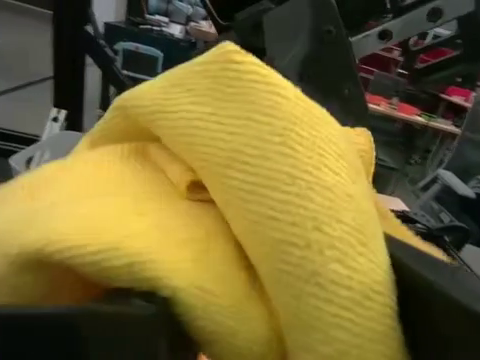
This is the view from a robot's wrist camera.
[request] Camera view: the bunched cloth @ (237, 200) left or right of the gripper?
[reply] left
